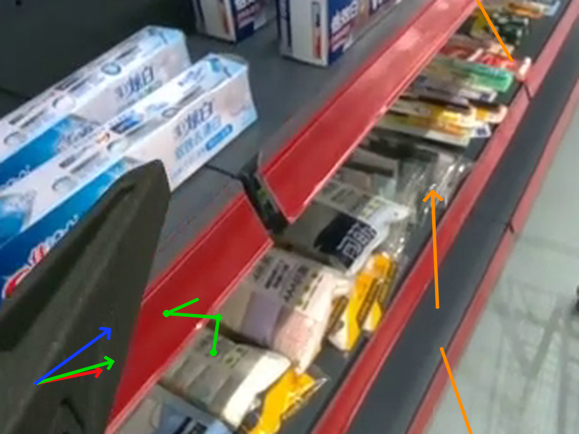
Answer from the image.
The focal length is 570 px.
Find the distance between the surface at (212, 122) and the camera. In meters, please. 0.342 m
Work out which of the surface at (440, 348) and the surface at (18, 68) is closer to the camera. The surface at (18, 68)
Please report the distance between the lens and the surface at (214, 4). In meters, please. 0.446 m
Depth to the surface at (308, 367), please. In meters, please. 0.706 m
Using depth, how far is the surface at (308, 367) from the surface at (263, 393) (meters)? 0.064 m
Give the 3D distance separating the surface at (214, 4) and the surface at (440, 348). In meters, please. 0.910 m
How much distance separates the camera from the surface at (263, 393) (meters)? 0.677 m
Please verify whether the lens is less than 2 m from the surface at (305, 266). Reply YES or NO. YES
